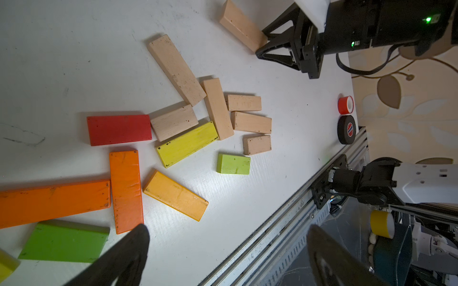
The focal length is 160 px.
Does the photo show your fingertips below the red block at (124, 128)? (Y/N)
Y.
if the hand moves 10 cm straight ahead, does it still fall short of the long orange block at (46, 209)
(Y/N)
N
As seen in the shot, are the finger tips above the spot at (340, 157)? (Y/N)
N.
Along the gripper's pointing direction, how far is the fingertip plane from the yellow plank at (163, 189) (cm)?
Roughly 9.6 cm.
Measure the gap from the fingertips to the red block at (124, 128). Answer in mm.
Roughly 162 mm.
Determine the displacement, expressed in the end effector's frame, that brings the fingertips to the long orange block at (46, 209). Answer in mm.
The gripper should go 172 mm left, 33 mm down and 46 mm forward.
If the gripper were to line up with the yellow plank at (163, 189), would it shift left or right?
Should be left.
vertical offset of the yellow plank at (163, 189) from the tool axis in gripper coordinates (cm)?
The gripper's vertical error to the yellow plank at (163, 189), expressed in its own frame, is 5.5 cm down.
